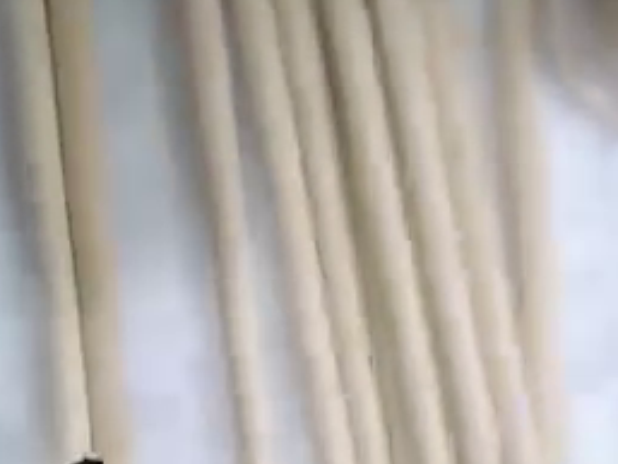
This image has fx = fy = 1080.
Where along the depth axis is the spot at pixel column 407, row 114, counting from the camera, in cm? Tell me briefly.
16.3 cm or so.
how far apart the spot at pixel column 467, row 143 and the spot at pixel column 162, row 397
I need it in cm. Tell me briefly.
roughly 5.9 cm
Say the depth of the spot at pixel column 467, row 143. I need it in cm. Tell me briefly.
I'd say 16.5 cm.
please estimate depth for the spot at pixel column 13, row 222
I need it in cm. Tell me briefly.
Looks like 15.4 cm.
distance from camera to the spot at pixel column 352, row 256, in cm? Tell me briefly.
Somewhere near 16.4 cm.
Tell me the distance from the viewpoint to the spot at pixel column 547, row 284. I need it in cm. Tell me briefly.
The spot at pixel column 547, row 284 sits about 17.0 cm away.
Is the spot at pixel column 111, row 236 less than 9 cm out from the lens? (Y/N)
N.
